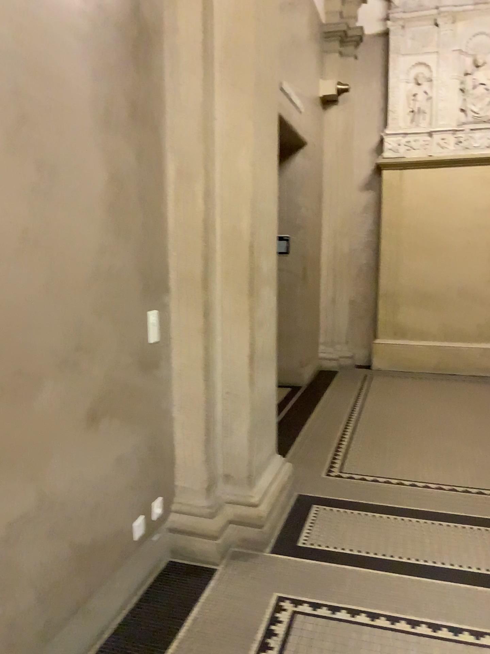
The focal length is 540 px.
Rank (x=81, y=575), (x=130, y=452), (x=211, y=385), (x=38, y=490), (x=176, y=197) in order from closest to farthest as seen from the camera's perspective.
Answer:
(x=38, y=490)
(x=81, y=575)
(x=130, y=452)
(x=176, y=197)
(x=211, y=385)

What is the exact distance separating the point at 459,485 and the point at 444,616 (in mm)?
1384

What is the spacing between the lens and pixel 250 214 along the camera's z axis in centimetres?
275

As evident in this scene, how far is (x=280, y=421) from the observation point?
4734mm

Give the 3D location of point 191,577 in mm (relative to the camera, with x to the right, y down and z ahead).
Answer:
(-252, 1165, 2516)

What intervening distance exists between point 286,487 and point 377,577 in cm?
86

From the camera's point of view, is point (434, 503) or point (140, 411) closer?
point (140, 411)

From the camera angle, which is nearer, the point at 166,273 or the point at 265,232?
the point at 166,273

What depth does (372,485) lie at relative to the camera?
351 cm

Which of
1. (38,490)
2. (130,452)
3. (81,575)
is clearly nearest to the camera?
(38,490)

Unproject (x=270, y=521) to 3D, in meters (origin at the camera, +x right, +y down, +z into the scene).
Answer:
(0.13, 1.02, 2.84)

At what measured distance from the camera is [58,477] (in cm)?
183

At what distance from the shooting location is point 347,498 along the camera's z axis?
334 centimetres

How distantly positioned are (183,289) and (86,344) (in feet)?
2.35

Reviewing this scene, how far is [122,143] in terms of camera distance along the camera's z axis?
2154 millimetres

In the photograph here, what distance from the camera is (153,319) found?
248 centimetres

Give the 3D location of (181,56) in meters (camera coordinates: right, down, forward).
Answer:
(-0.29, -1.22, 2.46)

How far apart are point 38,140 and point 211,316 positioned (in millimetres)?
1265

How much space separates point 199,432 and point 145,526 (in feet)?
1.66

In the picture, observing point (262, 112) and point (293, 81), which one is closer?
point (262, 112)

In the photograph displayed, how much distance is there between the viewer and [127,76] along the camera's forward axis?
7.14 ft

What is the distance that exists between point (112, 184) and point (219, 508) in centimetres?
166

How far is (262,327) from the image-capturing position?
2998 millimetres
